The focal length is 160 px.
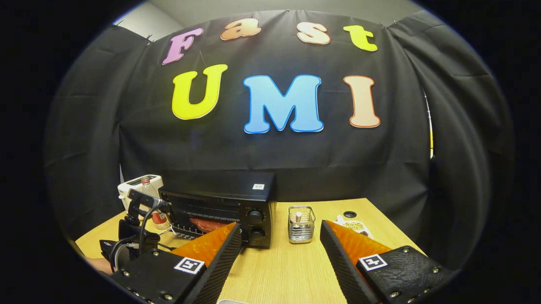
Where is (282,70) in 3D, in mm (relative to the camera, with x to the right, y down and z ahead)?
(48, -424, 633)

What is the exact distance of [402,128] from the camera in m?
0.580

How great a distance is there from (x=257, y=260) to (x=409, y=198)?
0.828m

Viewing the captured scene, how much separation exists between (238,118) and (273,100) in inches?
6.89

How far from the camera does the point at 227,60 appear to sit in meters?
0.648

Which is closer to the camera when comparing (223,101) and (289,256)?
(289,256)

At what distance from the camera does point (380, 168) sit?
24.34 inches

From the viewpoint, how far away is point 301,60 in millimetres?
621

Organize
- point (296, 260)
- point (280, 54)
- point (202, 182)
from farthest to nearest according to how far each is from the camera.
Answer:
point (280, 54) → point (202, 182) → point (296, 260)

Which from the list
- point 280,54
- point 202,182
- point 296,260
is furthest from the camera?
point 280,54

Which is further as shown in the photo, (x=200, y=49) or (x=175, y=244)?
(x=200, y=49)

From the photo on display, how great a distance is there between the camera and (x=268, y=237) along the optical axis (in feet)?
1.179

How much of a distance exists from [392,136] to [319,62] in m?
0.533

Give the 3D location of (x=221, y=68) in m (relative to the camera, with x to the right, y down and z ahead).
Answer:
(-0.241, -0.464, 0.650)

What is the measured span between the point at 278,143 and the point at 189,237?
0.531 m

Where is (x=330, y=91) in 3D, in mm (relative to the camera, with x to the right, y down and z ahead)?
(260, -308, 622)

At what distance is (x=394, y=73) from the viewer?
559 mm

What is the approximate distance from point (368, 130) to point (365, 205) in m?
0.380

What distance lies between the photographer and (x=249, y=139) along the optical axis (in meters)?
0.673

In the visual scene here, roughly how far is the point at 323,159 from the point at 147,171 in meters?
0.960

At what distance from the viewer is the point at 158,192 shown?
0.374 meters

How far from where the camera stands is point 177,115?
0.684 m

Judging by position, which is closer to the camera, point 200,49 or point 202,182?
point 202,182
